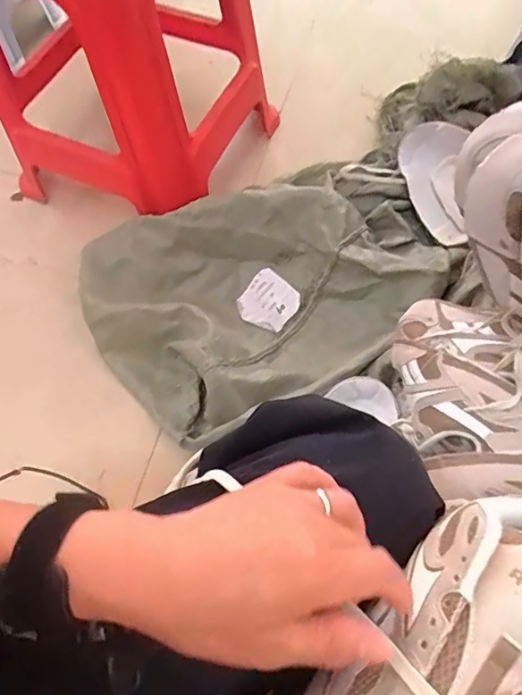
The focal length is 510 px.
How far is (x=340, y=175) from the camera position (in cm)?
87.6

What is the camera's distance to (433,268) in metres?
0.752

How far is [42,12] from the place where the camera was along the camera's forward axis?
1186mm

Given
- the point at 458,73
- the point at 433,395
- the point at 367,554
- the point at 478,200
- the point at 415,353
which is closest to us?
the point at 367,554

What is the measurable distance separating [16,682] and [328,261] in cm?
65.8

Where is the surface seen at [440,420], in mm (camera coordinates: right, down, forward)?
(171, 69, 489)

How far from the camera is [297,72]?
1066 millimetres

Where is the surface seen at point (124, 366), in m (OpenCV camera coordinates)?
(-0.219, 0.031, 0.825)

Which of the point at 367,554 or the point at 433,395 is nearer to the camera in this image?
the point at 367,554

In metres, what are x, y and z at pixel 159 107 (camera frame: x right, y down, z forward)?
(-0.173, -0.408, 0.873)

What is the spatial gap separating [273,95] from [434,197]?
401 mm

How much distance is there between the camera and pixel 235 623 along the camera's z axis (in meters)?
0.222

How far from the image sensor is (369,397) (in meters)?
0.677

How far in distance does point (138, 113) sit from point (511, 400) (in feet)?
2.492

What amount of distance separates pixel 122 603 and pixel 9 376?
725mm

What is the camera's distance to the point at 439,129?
85.1 cm

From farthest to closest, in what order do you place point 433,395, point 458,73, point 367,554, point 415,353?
point 458,73 → point 415,353 → point 433,395 → point 367,554

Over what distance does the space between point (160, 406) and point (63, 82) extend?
0.640 metres

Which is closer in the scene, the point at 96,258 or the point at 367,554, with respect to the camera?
the point at 367,554

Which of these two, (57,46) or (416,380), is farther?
(57,46)

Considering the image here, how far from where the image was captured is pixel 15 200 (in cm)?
96.6

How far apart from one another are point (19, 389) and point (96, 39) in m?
0.561

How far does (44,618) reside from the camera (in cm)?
24.3
